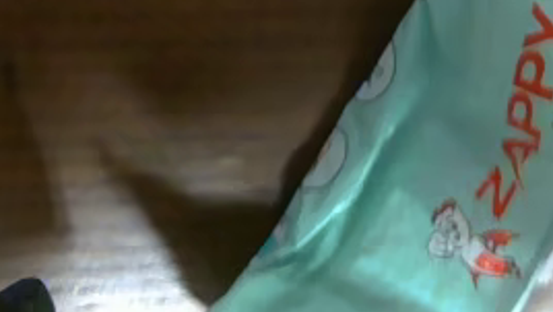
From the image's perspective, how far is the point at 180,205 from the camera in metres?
0.124

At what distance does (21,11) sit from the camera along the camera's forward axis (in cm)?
11.1

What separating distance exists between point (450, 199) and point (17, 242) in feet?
0.238

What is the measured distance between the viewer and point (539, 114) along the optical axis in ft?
0.313

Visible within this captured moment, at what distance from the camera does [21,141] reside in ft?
0.380

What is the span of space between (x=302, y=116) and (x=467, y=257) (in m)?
0.041

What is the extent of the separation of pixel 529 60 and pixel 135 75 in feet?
0.213

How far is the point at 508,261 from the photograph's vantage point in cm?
9.7

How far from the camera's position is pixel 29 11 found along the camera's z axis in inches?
4.37

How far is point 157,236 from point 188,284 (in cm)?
1.1

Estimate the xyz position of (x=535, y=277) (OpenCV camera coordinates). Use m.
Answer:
(0.038, 0.018, 0.096)

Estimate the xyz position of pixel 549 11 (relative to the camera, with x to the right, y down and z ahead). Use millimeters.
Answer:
(41, -21, 94)

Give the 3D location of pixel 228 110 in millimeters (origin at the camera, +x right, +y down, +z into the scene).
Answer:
(-8, -8, 121)

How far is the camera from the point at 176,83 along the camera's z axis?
4.65 inches

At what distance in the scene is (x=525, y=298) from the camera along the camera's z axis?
3.80 inches

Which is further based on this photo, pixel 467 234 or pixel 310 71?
pixel 310 71

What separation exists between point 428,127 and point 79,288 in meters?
0.067

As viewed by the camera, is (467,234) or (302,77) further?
(302,77)

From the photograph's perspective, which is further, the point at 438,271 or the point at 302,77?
the point at 302,77

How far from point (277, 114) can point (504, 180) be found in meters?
0.044

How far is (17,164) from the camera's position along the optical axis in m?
0.117
